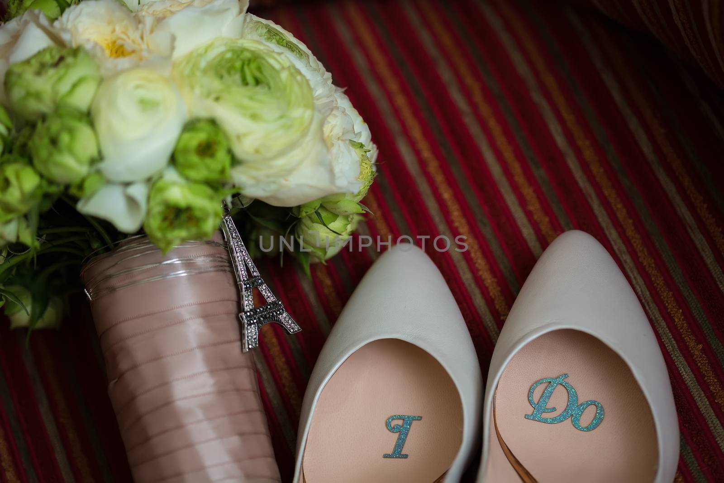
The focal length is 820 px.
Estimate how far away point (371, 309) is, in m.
0.43
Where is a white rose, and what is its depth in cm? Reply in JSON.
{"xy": [322, 163], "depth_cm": 31.6}
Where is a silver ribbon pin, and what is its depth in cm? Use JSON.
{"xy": [246, 293], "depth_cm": 37.9}
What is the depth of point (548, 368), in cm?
43.8
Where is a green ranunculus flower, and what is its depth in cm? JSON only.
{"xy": [249, 98], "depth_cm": 29.4}
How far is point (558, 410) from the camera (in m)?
0.43
